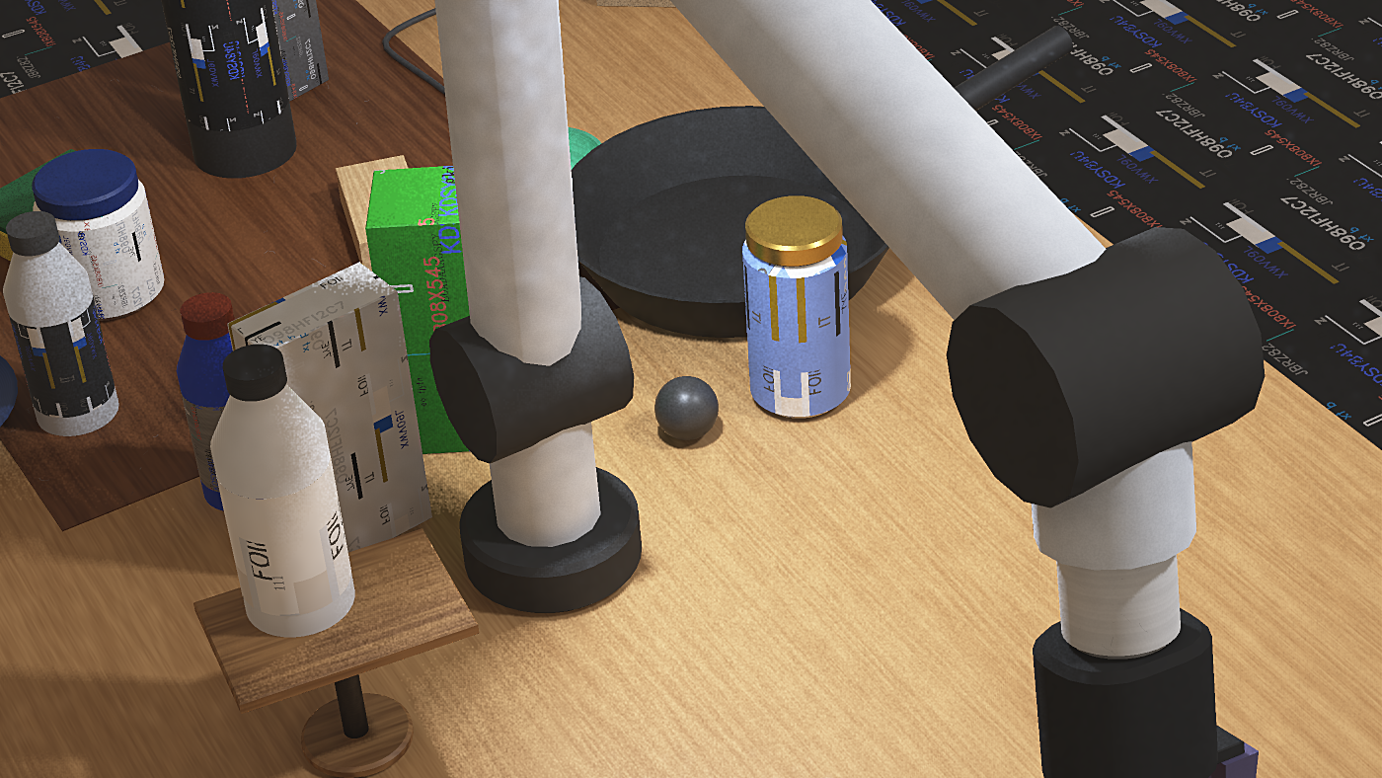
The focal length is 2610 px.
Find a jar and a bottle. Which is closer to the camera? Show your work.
Jar: at (797, 306), depth ≈ 157.6 cm
Bottle: at (279, 500), depth ≈ 130.5 cm
Depths: 130.5 < 157.6
Closer: bottle
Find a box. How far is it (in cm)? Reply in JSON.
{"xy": [353, 394], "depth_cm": 149.1}
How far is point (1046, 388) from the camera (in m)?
0.931
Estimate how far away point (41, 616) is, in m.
1.528
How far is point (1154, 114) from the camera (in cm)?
334.5
